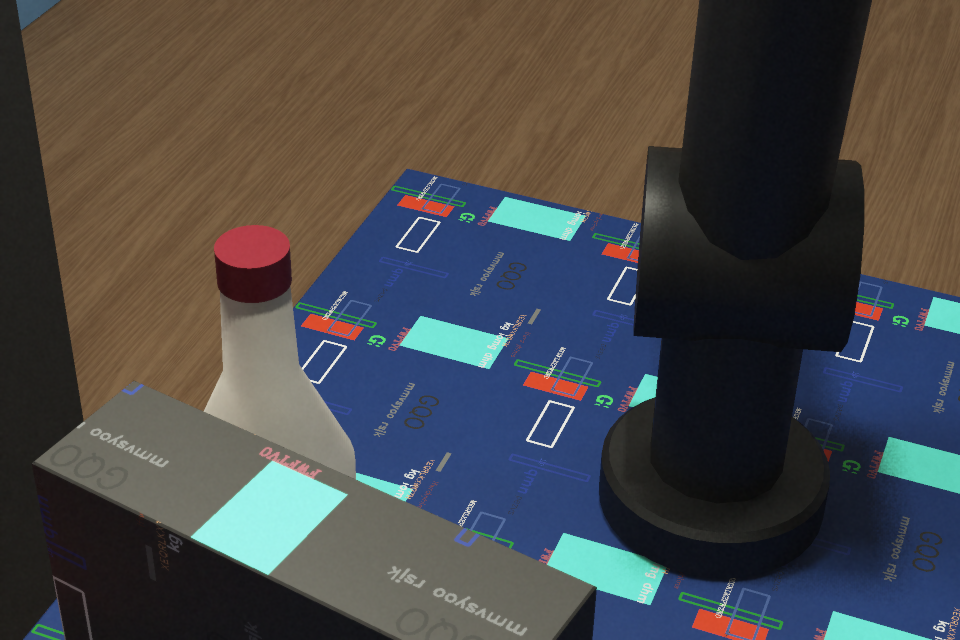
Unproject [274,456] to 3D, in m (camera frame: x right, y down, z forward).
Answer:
(-0.073, 0.049, 0.612)

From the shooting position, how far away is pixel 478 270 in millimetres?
1190

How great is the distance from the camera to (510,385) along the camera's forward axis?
1091mm

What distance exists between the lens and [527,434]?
1.05m

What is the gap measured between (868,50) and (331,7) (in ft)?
2.86

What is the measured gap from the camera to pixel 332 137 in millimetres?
2511

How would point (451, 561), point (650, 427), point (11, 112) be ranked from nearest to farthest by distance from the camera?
point (451, 561), point (650, 427), point (11, 112)

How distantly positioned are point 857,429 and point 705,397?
0.19 metres

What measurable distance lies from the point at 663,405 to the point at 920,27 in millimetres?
2037

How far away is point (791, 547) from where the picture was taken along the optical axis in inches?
37.72

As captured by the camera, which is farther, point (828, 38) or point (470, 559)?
point (828, 38)

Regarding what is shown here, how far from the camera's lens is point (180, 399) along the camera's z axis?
2036mm

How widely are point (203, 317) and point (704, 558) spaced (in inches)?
51.60

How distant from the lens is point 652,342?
1.13 metres

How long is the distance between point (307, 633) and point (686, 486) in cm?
42.5

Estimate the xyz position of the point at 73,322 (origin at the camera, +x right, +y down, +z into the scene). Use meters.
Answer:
(-0.507, 0.003, 2.150)

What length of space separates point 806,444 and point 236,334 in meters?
0.42

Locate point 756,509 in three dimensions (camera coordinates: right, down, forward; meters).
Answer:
(0.153, 0.105, 0.954)

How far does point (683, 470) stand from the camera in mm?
954

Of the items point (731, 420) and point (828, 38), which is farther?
point (731, 420)

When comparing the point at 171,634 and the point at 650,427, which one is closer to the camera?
the point at 171,634

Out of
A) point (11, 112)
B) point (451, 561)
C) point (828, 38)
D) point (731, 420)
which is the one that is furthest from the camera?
point (11, 112)

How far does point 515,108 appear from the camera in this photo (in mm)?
2587
